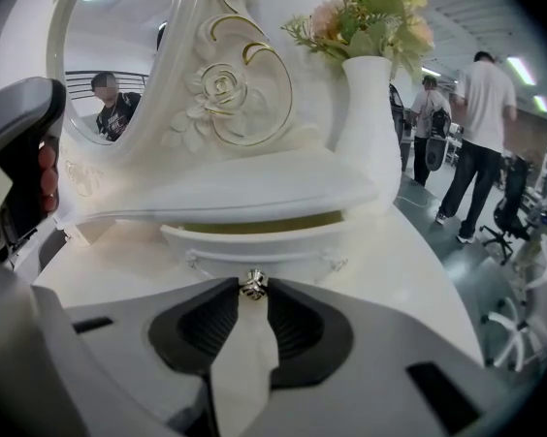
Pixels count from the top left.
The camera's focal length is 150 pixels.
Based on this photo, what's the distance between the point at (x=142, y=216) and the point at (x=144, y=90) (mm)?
189
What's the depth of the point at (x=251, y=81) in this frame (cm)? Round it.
13
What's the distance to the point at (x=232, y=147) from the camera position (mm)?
193
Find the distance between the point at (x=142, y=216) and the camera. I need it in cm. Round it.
12
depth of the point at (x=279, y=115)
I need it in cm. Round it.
16
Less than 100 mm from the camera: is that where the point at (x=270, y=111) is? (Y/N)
N
